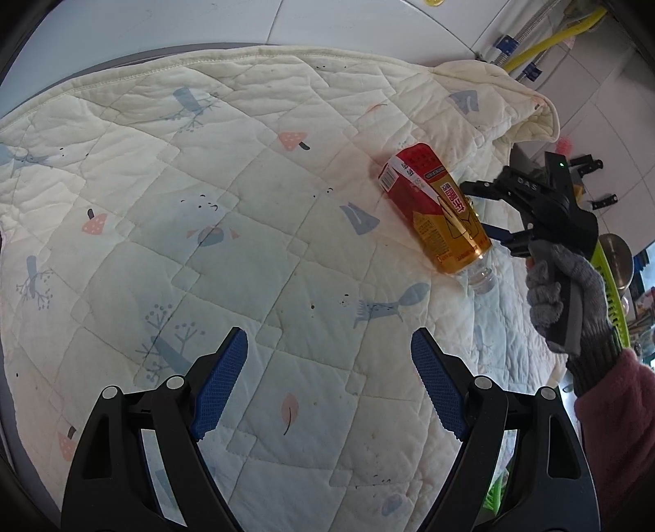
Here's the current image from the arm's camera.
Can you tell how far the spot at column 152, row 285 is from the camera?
15.1 centimetres
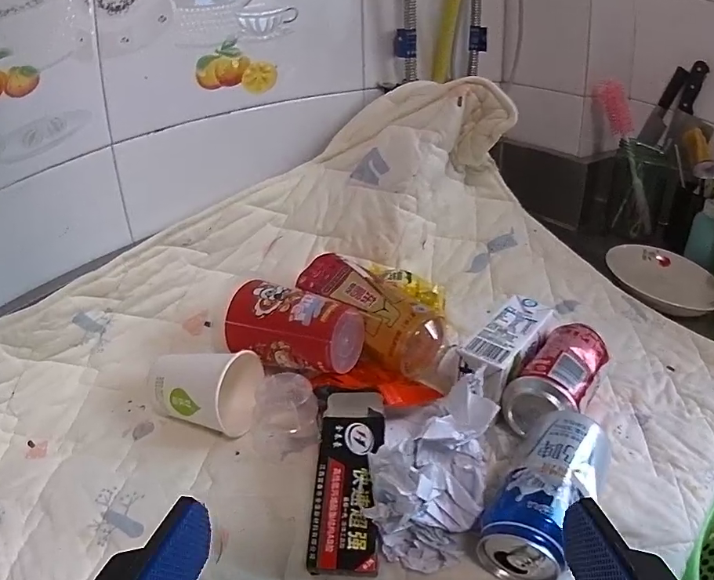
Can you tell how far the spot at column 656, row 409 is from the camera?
38.0 centimetres
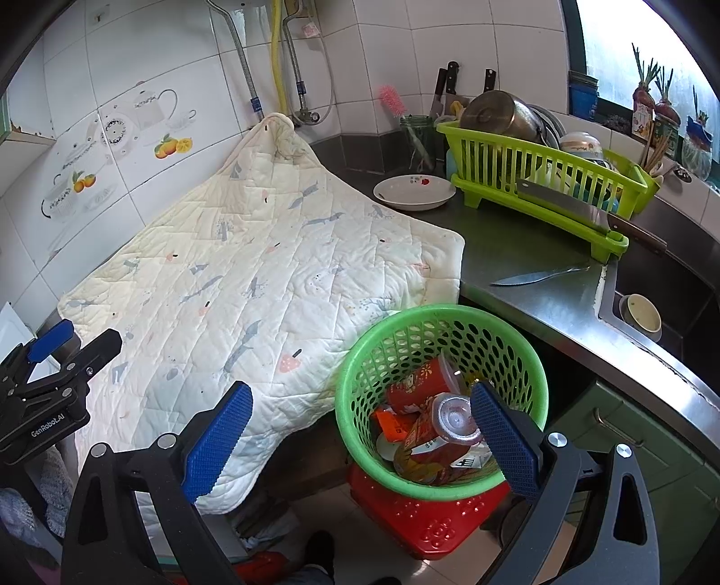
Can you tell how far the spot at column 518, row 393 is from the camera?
33.7 centimetres
